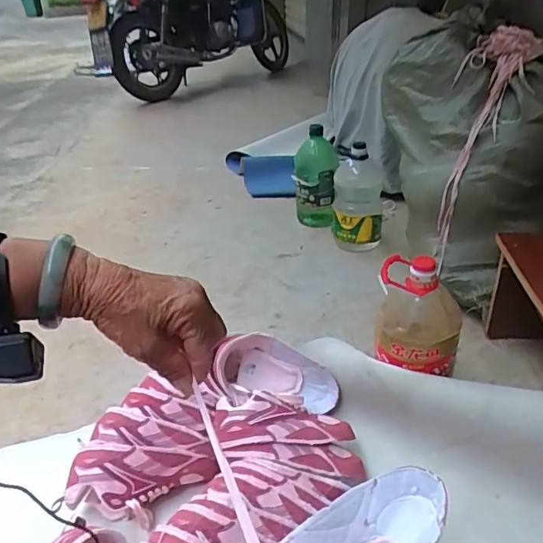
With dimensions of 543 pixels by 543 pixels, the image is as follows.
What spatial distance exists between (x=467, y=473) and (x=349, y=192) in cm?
95.0

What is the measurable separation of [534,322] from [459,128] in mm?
516

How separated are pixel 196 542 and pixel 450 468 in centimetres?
45.1

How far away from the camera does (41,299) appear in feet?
1.08

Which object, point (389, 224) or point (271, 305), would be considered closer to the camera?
point (271, 305)

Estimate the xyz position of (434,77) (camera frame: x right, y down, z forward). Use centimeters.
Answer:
(44.8, -53.0, 135.4)

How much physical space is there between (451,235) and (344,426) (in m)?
0.59

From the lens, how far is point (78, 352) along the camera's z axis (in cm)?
129.5

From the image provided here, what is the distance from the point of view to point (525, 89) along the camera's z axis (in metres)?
1.16

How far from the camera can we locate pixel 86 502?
0.87 meters

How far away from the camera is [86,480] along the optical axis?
81.1 cm

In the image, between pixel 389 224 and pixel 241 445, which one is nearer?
pixel 241 445

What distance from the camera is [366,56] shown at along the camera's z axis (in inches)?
80.86

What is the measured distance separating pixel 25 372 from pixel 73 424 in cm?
82.6

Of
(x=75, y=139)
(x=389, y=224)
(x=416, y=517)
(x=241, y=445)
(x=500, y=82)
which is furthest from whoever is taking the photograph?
(x=75, y=139)

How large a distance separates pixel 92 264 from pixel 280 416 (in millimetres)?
589

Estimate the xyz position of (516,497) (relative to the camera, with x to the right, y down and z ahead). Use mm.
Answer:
(413, 382, 798)

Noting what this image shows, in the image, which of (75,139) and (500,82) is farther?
(75,139)

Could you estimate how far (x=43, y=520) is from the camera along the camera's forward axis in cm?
95.7

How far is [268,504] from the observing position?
743mm

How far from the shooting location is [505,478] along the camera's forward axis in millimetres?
805

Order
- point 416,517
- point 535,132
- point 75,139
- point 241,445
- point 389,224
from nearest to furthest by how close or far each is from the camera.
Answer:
point 416,517
point 241,445
point 535,132
point 389,224
point 75,139

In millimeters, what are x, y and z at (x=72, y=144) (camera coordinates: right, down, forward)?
(-993, -633, 2604)
